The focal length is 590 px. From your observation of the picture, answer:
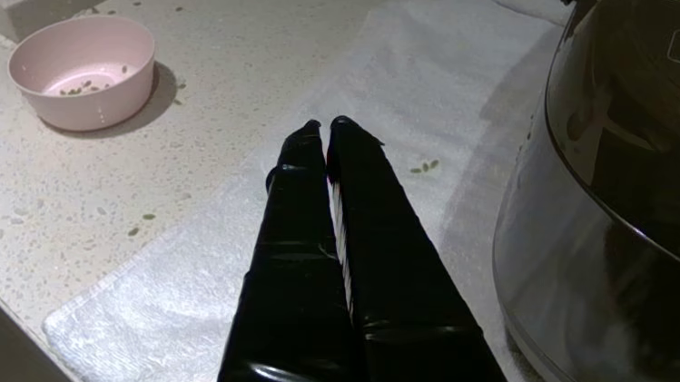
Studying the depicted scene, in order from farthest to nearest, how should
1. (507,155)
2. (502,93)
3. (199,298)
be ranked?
1. (502,93)
2. (507,155)
3. (199,298)

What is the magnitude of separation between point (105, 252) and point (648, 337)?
0.310 metres

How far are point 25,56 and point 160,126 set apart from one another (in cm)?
13.2

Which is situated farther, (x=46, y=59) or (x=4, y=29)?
(x=4, y=29)

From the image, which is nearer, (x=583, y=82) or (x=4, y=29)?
(x=583, y=82)

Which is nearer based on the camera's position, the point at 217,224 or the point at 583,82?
the point at 583,82

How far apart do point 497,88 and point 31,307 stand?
1.293 ft

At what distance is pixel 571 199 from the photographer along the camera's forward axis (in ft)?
0.730

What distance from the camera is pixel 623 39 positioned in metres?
0.203

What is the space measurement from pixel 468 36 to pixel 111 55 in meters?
0.334

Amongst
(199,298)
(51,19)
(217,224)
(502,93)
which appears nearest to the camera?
(199,298)

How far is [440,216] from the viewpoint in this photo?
401 millimetres

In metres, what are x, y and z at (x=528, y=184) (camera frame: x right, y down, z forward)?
(0.079, -0.003, 0.253)

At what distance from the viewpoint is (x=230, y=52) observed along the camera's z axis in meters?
0.545

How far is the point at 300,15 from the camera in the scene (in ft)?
1.952

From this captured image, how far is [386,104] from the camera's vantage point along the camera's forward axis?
48.9 cm

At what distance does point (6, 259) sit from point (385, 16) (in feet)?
1.336

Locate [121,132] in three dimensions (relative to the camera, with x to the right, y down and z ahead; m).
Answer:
(-0.181, -0.048, 0.461)

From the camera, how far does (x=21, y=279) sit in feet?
1.181

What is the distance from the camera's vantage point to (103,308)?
1.105 ft

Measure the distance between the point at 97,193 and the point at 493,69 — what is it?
348 millimetres

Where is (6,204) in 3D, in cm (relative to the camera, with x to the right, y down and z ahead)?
(-24.3, 1.0, 40.1)

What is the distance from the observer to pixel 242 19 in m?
0.587
